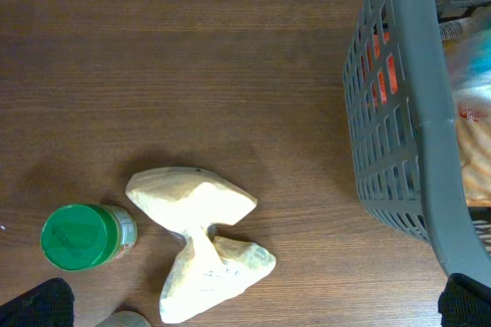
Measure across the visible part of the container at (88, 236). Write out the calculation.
True size ≈ 6.2 cm
Opposite edges: (89, 205), (89, 268)
Size in the image = 268 − 205 = 63 px
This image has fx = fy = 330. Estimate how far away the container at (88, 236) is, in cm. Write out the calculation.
Distance = focal length × true size / size in the image = 330 × 6.2 / 63 = 32.5 cm
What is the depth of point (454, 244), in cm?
13.3
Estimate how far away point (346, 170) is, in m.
0.416
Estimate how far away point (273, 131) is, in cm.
41.8
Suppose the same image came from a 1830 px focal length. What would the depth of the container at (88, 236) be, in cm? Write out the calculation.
Distance = focal length × true size / size in the image = 1830 × 6.2 / 63 = 180.1 cm
